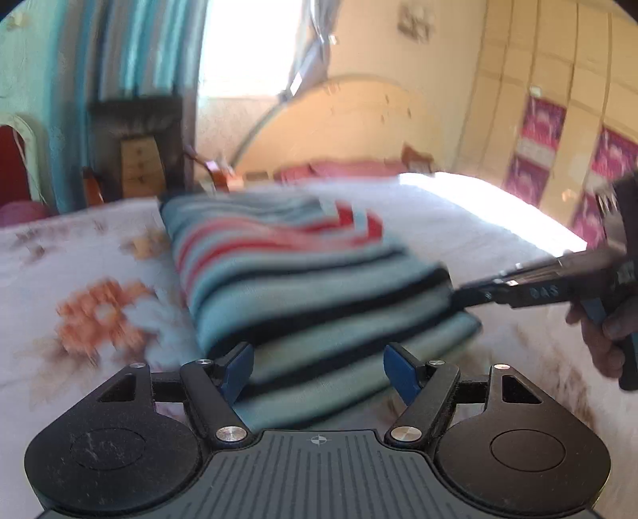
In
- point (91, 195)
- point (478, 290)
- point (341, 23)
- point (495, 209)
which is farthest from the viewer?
point (341, 23)

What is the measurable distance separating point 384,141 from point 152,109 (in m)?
1.620

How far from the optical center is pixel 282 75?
4.660ft

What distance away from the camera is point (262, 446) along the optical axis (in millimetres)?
58

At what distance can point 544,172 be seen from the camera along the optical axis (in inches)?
79.83

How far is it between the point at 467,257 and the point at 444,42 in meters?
2.480

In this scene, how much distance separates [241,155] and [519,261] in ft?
4.945

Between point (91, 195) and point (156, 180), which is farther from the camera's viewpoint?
point (156, 180)

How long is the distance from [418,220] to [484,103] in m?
2.720

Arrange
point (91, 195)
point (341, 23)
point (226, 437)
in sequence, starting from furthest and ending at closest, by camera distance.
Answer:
point (341, 23)
point (91, 195)
point (226, 437)

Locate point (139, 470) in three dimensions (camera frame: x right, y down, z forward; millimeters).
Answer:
(-38, 40, 44)

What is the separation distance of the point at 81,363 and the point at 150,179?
3.909ft

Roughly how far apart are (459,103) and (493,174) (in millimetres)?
749

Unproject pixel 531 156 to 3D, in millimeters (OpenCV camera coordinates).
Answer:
(1945, -1112, 2067)

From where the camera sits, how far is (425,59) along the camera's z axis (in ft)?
5.803

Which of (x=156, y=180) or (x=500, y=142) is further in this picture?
(x=500, y=142)

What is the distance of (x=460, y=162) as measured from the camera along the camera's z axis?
2.593m

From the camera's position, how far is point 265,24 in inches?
45.93

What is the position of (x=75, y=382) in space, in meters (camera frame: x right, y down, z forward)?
(-0.179, 0.077, 0.152)

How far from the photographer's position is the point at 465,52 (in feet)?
6.313

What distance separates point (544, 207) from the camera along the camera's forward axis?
2.130 m

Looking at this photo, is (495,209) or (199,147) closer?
(495,209)

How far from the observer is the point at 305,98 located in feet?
4.984
